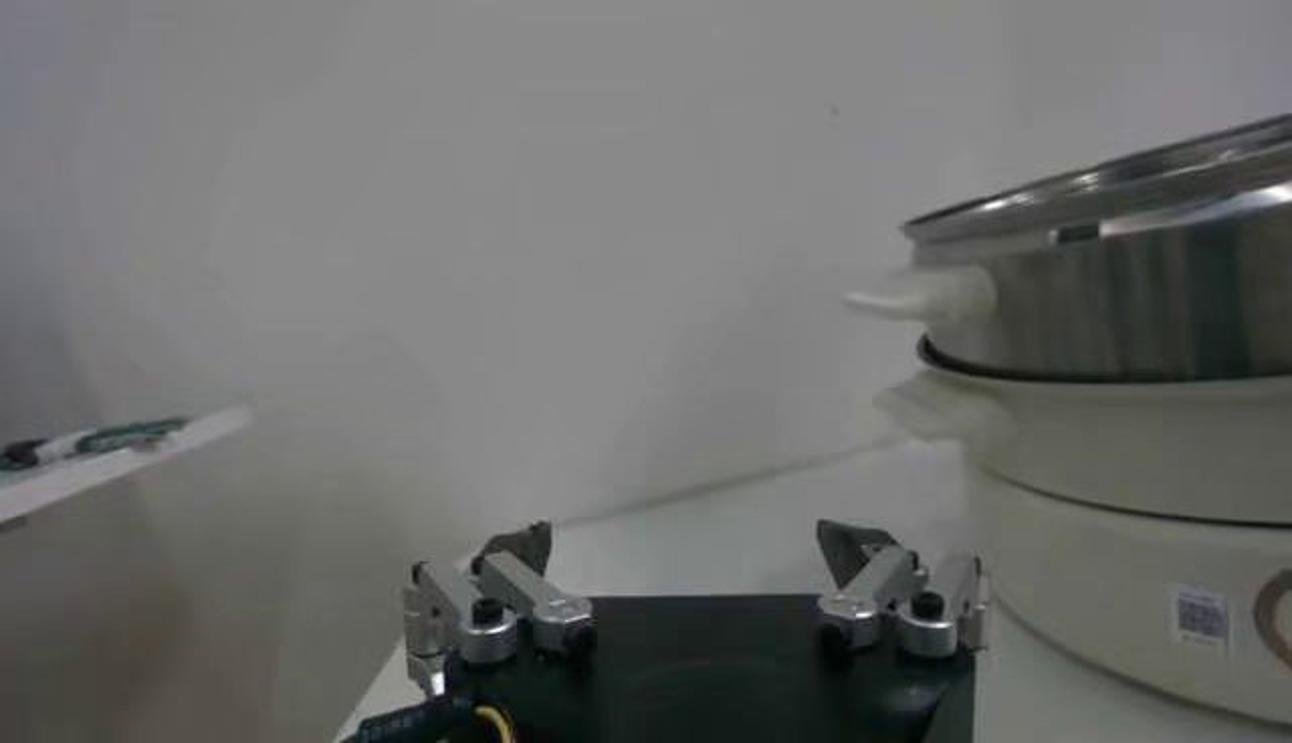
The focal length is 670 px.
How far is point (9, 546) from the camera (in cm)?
69.3
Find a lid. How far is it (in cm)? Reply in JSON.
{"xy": [1236, 160], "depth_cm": 20.7}
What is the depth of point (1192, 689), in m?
0.259
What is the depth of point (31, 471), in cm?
46.4
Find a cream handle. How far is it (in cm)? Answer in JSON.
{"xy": [931, 295], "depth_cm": 29.5}
